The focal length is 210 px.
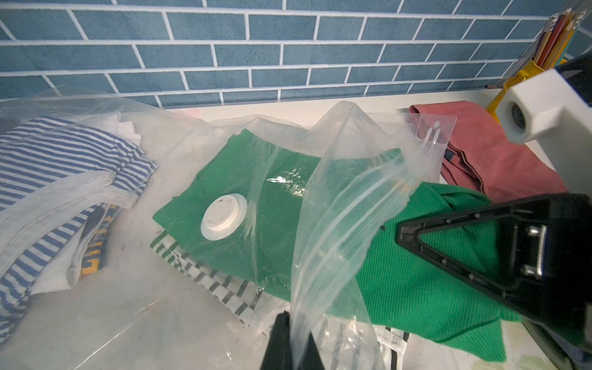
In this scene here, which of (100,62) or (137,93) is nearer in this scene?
(100,62)

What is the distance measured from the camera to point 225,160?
29.4 cm

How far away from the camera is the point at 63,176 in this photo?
0.855 ft

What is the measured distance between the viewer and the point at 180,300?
0.23m

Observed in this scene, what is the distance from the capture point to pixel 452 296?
141 millimetres

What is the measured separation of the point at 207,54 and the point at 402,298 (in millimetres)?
430

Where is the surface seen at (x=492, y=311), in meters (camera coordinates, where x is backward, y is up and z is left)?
(-0.125, -0.069, -0.124)

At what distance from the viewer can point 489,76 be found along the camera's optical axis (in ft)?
1.79

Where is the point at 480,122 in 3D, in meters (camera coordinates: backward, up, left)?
(-0.396, 0.120, -0.367)

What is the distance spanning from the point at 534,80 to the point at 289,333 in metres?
0.17

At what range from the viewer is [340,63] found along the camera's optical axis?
43.2 centimetres

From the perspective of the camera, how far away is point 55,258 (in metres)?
0.21

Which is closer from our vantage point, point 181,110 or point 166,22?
point 166,22

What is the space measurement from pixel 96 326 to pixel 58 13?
15.16 inches

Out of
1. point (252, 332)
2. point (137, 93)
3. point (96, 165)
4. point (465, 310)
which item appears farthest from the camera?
point (137, 93)

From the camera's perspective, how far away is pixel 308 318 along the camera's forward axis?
0.285 ft

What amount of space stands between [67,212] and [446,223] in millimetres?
382

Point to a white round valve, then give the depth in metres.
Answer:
(224,216), 0.222 metres

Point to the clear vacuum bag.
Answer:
[340, 198]
